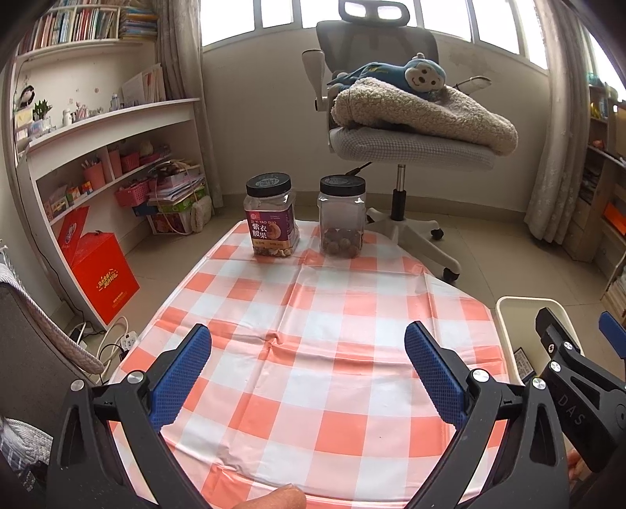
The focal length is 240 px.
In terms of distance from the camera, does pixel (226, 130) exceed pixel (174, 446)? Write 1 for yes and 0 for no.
1
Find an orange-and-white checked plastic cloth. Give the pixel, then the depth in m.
(313, 341), 0.35 m
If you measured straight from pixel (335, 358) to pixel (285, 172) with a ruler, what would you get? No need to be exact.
Estimated: 1.21 m.
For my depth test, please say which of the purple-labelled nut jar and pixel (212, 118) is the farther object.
Pixel (212, 118) is deeper.
